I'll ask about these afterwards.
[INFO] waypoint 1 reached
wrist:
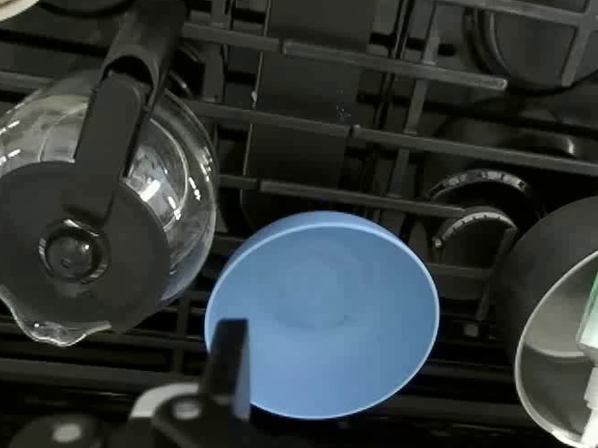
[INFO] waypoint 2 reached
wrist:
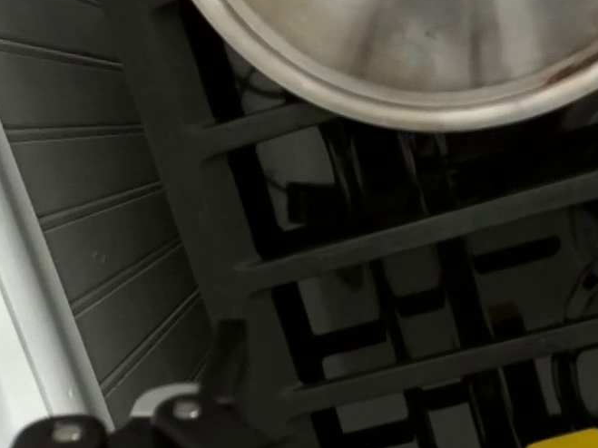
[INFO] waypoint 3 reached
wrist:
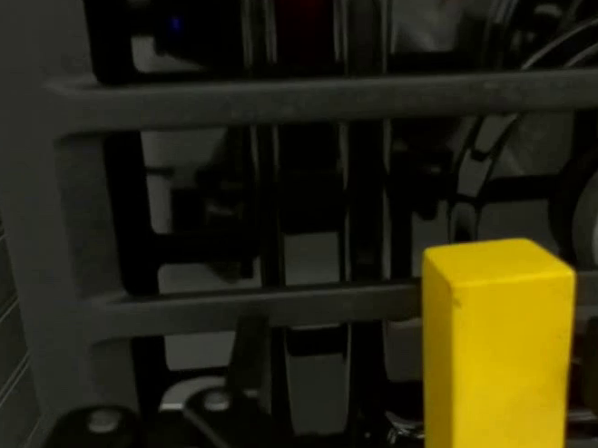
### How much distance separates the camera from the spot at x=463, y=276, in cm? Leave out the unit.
14.0

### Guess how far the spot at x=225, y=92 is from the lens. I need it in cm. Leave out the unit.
14.8

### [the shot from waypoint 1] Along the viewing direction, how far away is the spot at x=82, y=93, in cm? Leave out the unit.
38.0

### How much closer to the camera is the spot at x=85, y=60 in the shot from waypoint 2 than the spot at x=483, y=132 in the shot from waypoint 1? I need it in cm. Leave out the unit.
8.2

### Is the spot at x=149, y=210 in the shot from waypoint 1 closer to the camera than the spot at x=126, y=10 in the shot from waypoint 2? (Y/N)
N.

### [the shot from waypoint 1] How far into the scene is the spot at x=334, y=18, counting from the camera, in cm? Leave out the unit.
45.0

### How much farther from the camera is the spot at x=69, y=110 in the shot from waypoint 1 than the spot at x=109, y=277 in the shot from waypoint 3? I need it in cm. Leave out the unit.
20.4

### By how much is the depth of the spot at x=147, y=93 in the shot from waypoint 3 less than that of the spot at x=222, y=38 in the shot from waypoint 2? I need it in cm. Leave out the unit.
6.7

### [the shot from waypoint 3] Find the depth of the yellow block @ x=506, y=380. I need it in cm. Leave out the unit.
14.2

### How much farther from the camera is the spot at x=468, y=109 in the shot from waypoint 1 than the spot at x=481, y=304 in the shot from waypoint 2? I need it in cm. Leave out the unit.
21.9

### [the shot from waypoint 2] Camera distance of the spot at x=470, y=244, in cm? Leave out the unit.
27.2

